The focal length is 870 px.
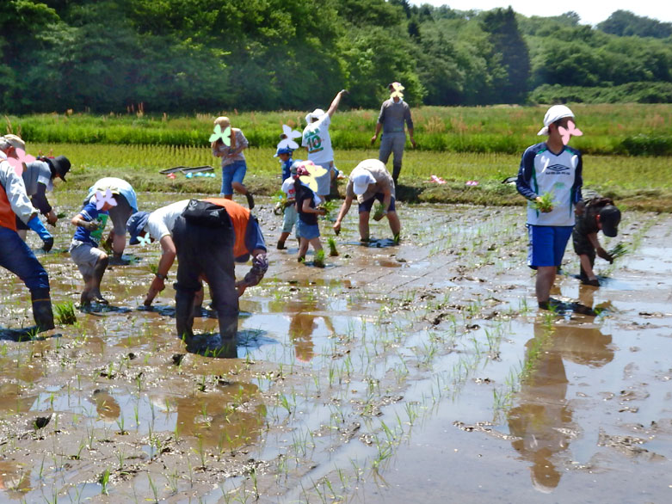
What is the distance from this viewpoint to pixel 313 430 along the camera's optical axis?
16.8 feet

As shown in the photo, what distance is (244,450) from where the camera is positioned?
4822mm

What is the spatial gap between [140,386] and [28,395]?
28.7 inches

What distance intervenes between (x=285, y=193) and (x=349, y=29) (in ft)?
204

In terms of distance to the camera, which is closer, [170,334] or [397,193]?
[170,334]

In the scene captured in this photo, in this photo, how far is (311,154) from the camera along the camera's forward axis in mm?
12308

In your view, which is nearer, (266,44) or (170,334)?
(170,334)

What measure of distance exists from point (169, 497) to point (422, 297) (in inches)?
187

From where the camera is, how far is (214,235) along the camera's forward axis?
21.7 ft

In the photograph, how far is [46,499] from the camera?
413cm

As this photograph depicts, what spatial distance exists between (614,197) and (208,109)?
3651 centimetres

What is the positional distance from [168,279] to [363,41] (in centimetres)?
5849

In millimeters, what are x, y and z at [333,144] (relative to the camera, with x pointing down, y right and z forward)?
(-3084, -75, 24958)

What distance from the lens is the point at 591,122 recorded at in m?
35.5

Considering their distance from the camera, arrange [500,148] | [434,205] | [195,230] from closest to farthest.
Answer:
[195,230] < [434,205] < [500,148]

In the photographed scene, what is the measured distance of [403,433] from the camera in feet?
16.6

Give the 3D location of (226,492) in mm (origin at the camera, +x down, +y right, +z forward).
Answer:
(1177, -535, 4267)

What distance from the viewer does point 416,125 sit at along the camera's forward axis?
2857cm

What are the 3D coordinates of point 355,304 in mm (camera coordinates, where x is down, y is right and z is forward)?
(510, 190, 8420)

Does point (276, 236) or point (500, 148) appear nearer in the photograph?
point (276, 236)

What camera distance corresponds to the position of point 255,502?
164 inches

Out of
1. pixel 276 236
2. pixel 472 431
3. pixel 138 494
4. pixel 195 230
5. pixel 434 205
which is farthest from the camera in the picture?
pixel 434 205

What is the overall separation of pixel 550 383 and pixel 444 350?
41.0 inches
